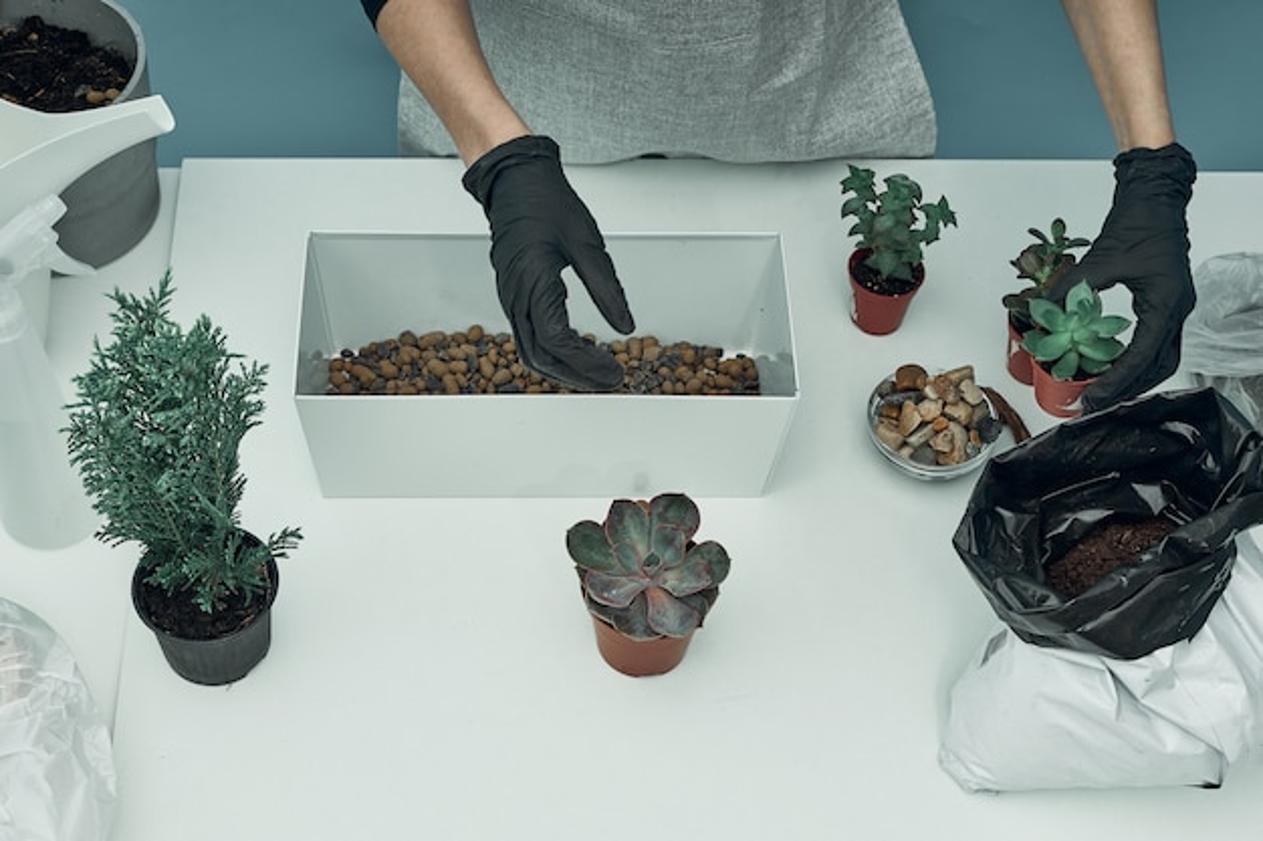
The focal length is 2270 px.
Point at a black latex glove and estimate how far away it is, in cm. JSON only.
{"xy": [1142, 267], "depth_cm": 177.4}
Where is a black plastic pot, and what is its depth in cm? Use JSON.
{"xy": [216, 650], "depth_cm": 163.7}
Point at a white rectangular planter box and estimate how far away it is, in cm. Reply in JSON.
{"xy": [525, 422], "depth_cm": 170.5}
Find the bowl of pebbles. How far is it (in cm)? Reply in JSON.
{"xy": [933, 422], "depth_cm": 178.9}
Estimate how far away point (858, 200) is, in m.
1.823
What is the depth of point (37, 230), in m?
1.640
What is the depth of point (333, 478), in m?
1.758
